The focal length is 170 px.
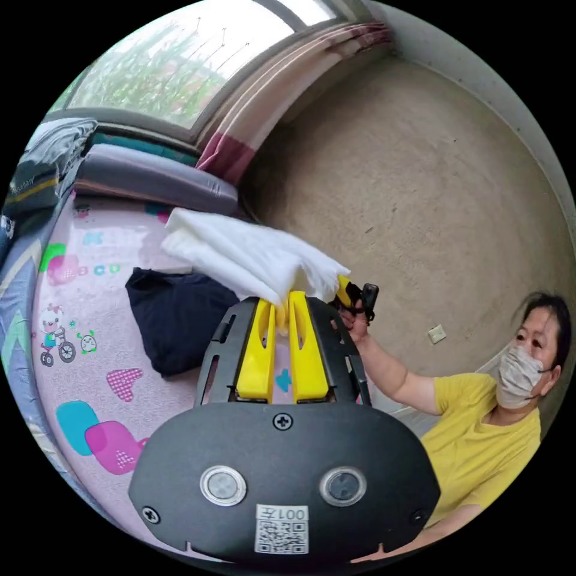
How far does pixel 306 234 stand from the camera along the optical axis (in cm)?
93.0
